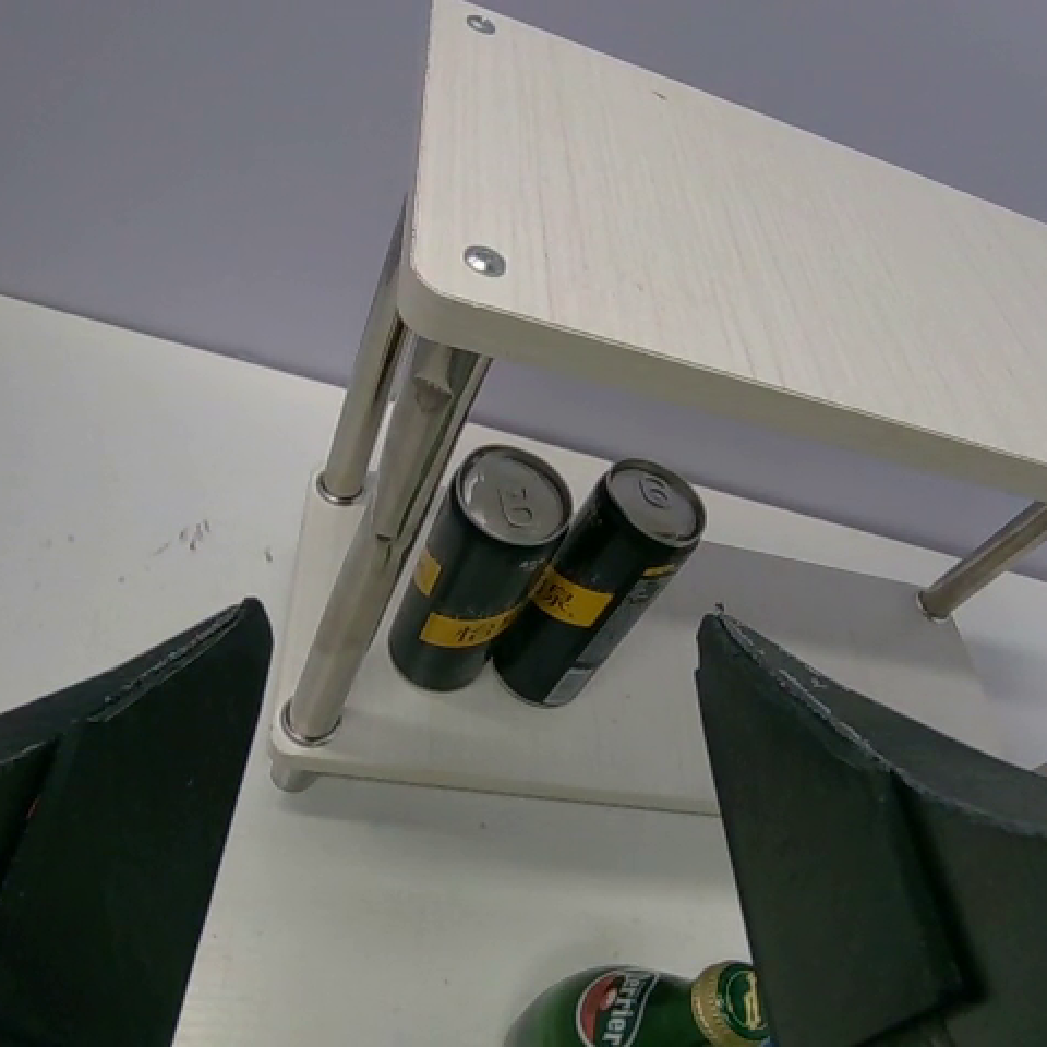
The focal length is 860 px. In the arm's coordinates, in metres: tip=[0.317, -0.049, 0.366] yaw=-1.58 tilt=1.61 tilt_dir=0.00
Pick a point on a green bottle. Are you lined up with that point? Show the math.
Green bottle: at (638, 1011)
Going straight down, the gripper lands at: (238, 1039)
Offset right in the picture ≈ 0.144 m
Offset up in the picture ≈ -0.002 m
Picture right, in the arm's axes = (cos(yaw), sin(yaw)) = (cos(-1.58), sin(-1.58)) = (-0.009, -1.000)
Picture up, in the arm's axes = (-sin(yaw), cos(yaw)) = (1.000, -0.009)
Move = offset right · picture right + offset up · picture up = 0.144 · (-0.009, -1.000) + (-0.002) · (1.000, -0.009) = (-0.003, -0.144) m
Target = tip + move = (0.317, -0.049) + (-0.003, -0.144) = (0.314, -0.193) m
Length of the move = √((-0.003)² + (-0.144)²) = 0.144 m
Lined up (within 0.02 m)? 0.144 ≥ 0.02, so no
